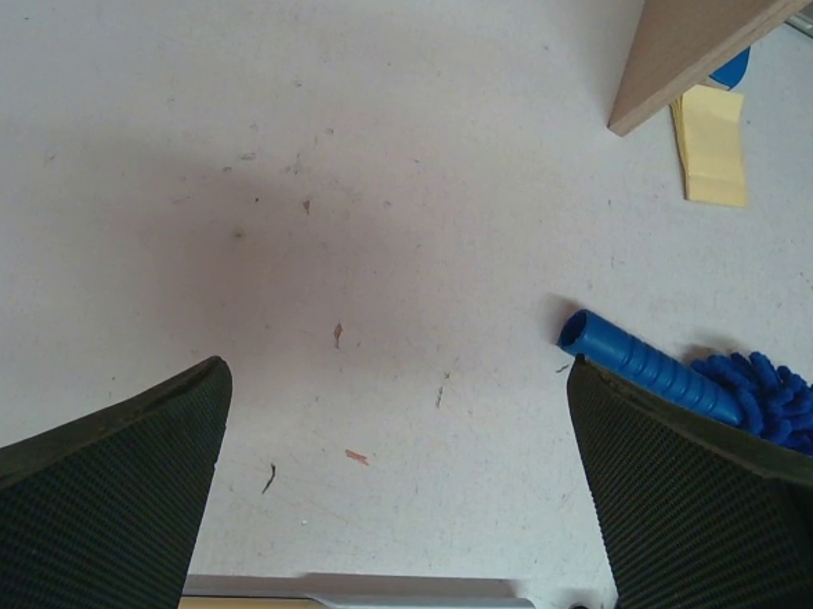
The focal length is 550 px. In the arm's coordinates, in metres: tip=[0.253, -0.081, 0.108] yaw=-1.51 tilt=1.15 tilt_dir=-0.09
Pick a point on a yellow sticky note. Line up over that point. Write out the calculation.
Yellow sticky note: at (705, 112)
Going straight down, the gripper lands at: (327, 396)
Gap right in the picture: about 0.233 m
Gap up in the picture: about 0.182 m
Picture right, in the arm's axes = (cos(yaw), sin(yaw)) = (cos(-1.51), sin(-1.51)) = (0.061, -0.998)
Picture up, in the arm's axes = (-sin(yaw), cos(yaw)) = (0.998, 0.061)
Move = gap right * picture right + gap up * picture up = 0.233 * (0.061, -0.998) + 0.182 * (0.998, 0.061) = (0.196, -0.221) m
Target = tip + move = (0.253, -0.081) + (0.196, -0.221) = (0.449, -0.302) m
Distance to move = sqrt(0.196^2 + (-0.221)^2) = 0.295 m
Lined up already (within 0.02 m)? 0.295 >= 0.02, so no
